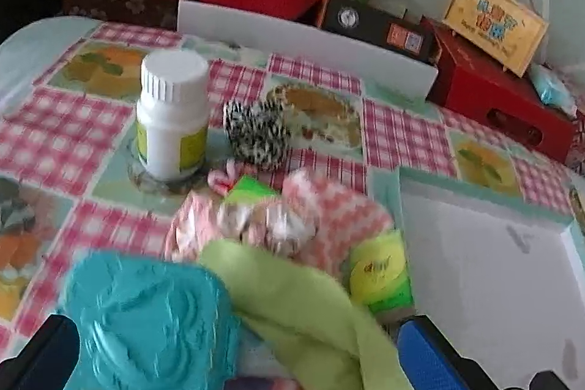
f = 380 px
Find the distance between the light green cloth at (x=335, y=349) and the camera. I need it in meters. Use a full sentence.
The camera sees the light green cloth at (x=335, y=349) at a depth of 0.201 m.
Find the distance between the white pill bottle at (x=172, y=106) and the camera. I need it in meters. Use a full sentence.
The camera sees the white pill bottle at (x=172, y=106) at a depth of 0.258 m.
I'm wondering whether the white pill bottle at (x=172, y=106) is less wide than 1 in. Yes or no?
No.
